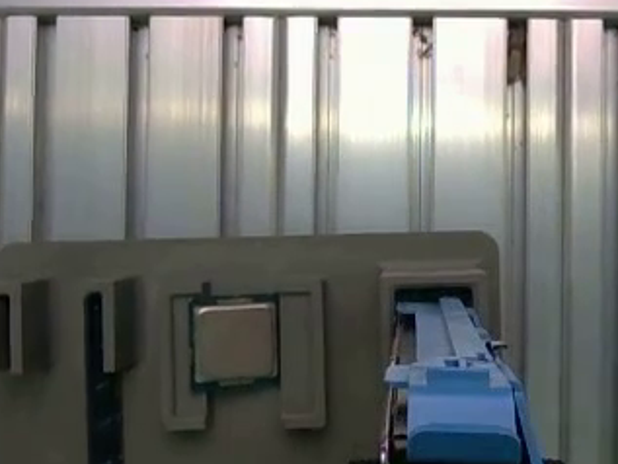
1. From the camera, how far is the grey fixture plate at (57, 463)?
33 cm
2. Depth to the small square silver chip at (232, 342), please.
31 cm
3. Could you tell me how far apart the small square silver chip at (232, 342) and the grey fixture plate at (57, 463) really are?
9 cm
